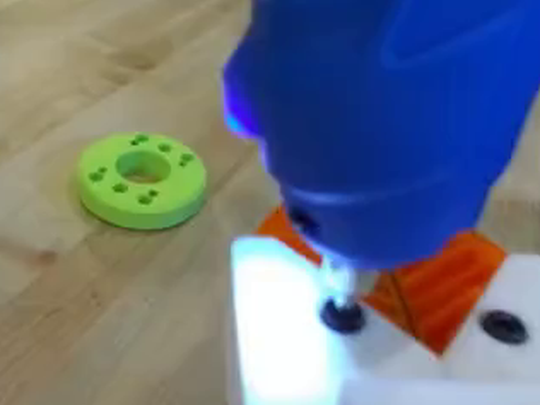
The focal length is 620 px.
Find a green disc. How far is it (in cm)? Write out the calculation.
Position in the image: (139, 170)
Edges: (77, 181), (205, 181)
Apparent size = 205 - 77 = 128 px
Actual size ≈ 8.5 cm
Depth = focal length * actual size / apparent size = 620 * 8.5 / 128 = 41.2 cm
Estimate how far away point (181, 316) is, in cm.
35.2
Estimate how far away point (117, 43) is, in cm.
61.2
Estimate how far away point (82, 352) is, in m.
0.324
